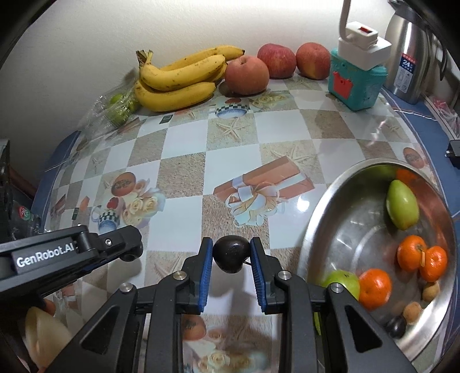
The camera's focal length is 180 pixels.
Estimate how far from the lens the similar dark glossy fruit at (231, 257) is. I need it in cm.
11.3 cm.
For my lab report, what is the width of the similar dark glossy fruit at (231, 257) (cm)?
2.4 cm.
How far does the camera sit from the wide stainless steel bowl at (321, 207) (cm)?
12.6 cm.
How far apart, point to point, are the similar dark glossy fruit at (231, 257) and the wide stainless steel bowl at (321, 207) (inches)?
3.2 in.
